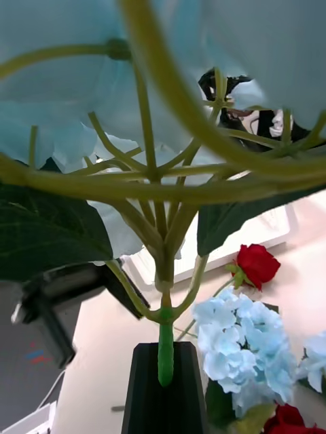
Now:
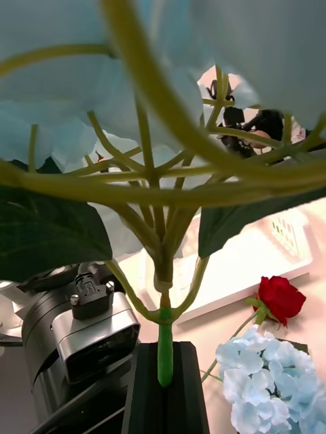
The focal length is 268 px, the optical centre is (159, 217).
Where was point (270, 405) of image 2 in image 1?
[240, 355]
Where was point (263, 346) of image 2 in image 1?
[237, 305]
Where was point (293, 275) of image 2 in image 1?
[270, 244]
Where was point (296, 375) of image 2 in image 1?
[265, 331]
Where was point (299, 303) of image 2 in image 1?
[274, 269]
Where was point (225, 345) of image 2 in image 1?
[201, 305]
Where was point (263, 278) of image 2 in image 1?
[242, 246]
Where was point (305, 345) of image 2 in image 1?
[277, 306]
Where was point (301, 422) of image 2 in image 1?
[266, 370]
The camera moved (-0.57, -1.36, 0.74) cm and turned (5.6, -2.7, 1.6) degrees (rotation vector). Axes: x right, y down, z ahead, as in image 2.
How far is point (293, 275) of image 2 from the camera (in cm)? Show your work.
Same point in image 1: (270, 244)
Lens distortion: small
Without the rotation = (270, 244) rotated by (-5.6, 2.7, -1.6) degrees = (288, 268)
Parallax in y = 268 - 275 = -7 px, too small to triangulate
Depth by eye ≈ 52.4 cm
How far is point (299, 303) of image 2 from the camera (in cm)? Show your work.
Same point in image 1: (274, 269)
Lens distortion: small
Without the rotation = (274, 269) rotated by (-5.6, 2.7, -1.6) degrees = (294, 295)
Parallax in y = 295 - 303 = -8 px, too small to triangulate
Depth by eye ≈ 45.4 cm
